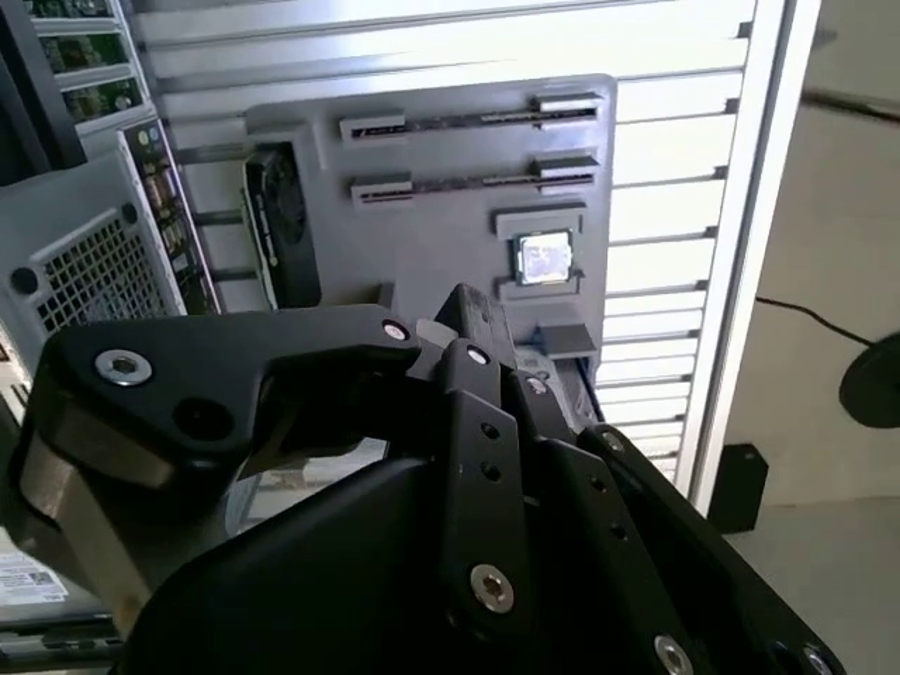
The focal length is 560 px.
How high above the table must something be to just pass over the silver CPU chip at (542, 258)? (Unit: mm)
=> roughly 18 millimetres
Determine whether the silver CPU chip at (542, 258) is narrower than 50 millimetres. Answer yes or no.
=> yes
